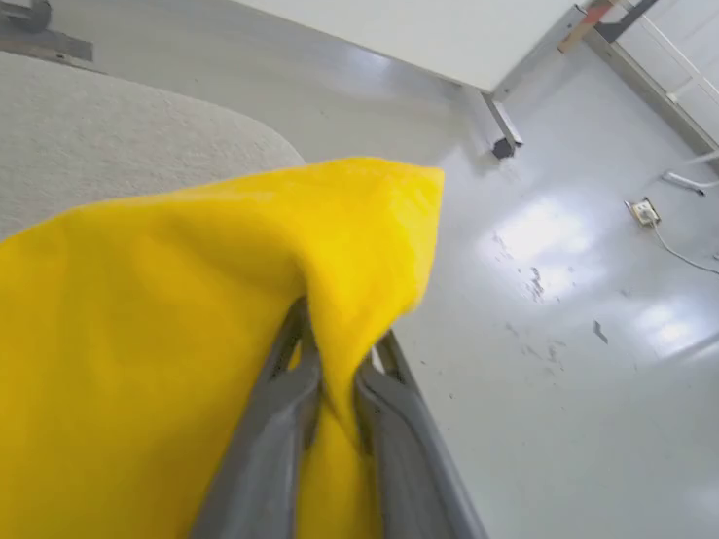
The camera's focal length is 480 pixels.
How far is the spot at pixel x=176, y=107 from me, looking through this camera?
13.5 inches

Let me know the depth of the spot at pixel x=711, y=2.
92.1 inches

What depth does the camera see the spot at pixel x=201, y=140 at?
13.3 inches

Q: distance between the spot at pixel x=341, y=66 and the spot at pixel x=176, y=107?
34.8 inches

How far away does the spot at pixel x=505, y=168 sit from the point where this was shot?
50.8 inches

